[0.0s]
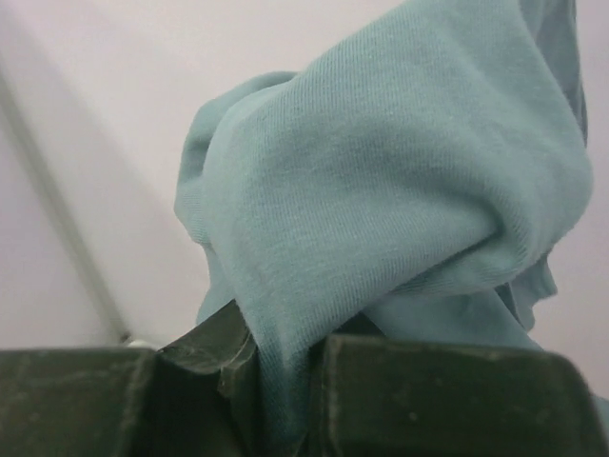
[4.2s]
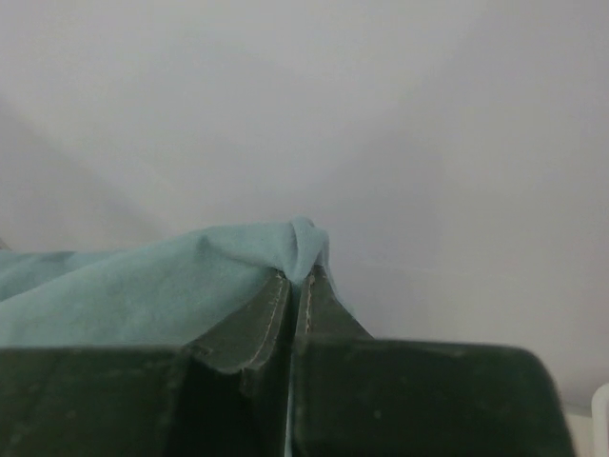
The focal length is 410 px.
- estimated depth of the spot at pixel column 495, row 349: 34 mm.
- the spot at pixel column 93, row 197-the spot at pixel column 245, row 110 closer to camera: The spot at pixel column 245, row 110.
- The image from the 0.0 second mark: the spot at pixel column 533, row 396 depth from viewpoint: 32 mm.
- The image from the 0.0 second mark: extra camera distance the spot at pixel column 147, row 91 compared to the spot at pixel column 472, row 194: 501 mm.
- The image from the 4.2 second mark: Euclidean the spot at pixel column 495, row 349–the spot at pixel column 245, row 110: 392 mm.
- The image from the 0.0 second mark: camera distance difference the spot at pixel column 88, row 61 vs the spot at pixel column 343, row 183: 530 mm.
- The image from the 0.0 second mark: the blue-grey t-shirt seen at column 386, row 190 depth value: 82 mm.
